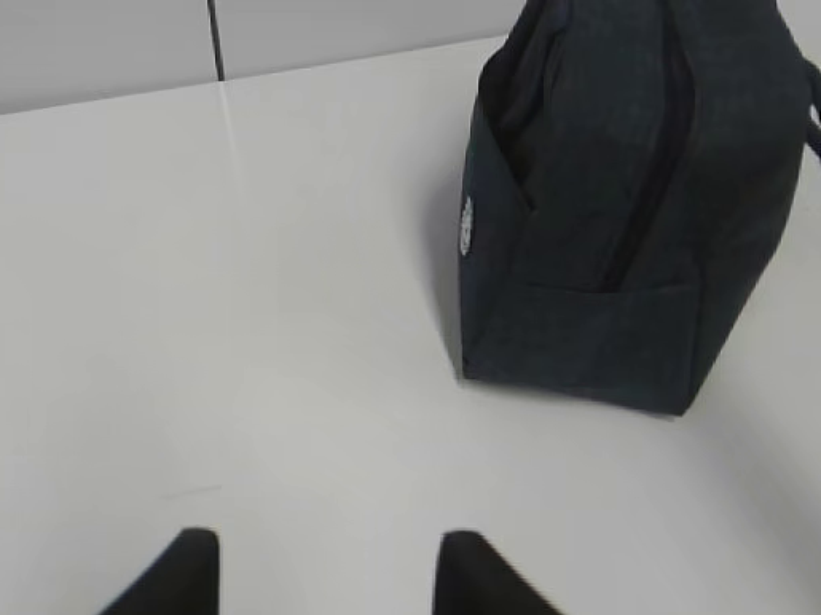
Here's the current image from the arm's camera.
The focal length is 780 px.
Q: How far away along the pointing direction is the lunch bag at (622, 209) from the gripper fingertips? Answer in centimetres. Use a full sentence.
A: Depth-wise, along the approach, the lunch bag at (622, 209) lies in front of the fingers by 26.3 centimetres.
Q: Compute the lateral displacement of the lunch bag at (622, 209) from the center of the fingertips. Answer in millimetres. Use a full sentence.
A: The lateral offset of the lunch bag at (622, 209) from the gripper fingertips is 140 millimetres to the right.
